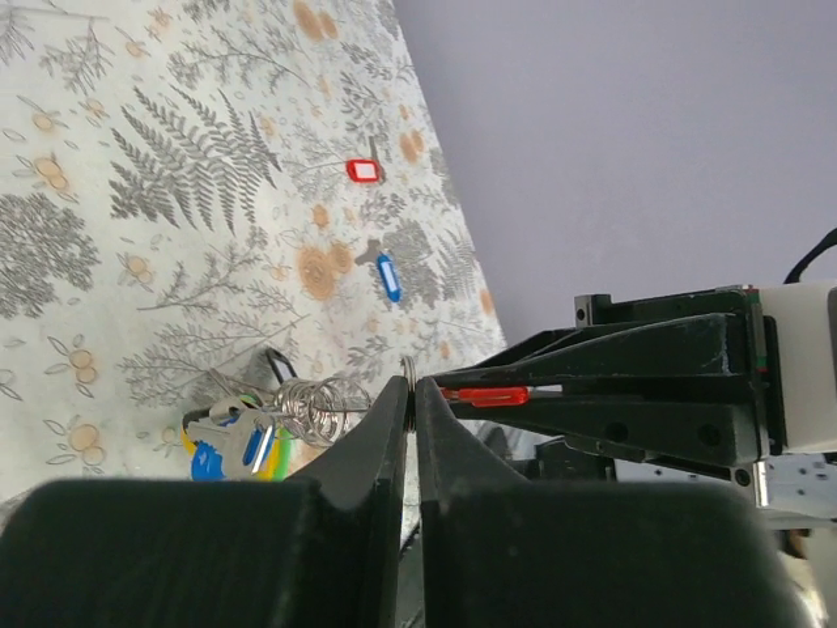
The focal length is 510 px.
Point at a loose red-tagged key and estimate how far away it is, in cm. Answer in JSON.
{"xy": [362, 169], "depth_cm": 50.5}
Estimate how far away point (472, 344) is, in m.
0.66
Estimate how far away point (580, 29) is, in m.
0.67
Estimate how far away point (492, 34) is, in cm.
70.7
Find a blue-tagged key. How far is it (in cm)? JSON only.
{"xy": [387, 275], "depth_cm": 50.0}
